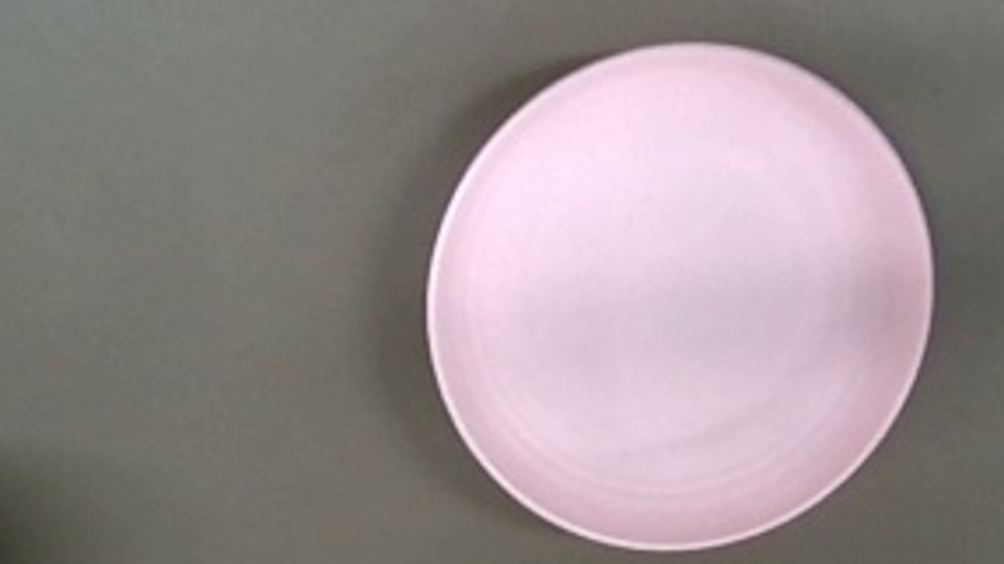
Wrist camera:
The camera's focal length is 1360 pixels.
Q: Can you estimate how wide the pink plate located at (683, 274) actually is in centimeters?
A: 19.7
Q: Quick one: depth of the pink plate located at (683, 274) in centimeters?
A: 53.9
